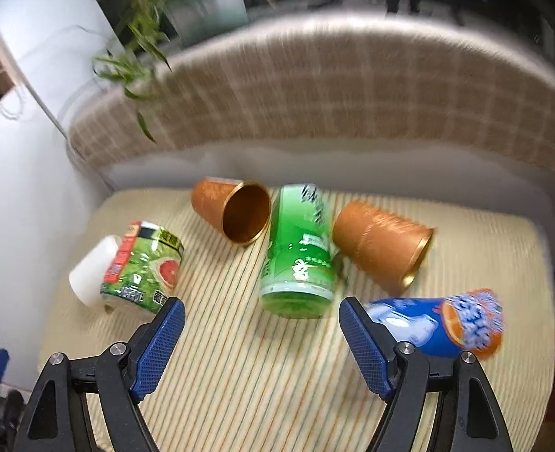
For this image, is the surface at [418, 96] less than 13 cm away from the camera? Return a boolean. False
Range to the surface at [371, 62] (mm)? I'd say 177 mm.
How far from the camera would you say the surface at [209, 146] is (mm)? The depth is 338 mm.
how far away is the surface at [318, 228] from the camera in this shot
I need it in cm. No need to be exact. Estimated at 21 cm.
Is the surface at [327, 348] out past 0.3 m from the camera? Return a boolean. False
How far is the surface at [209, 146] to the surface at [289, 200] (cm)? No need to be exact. Estimated: 18 cm.
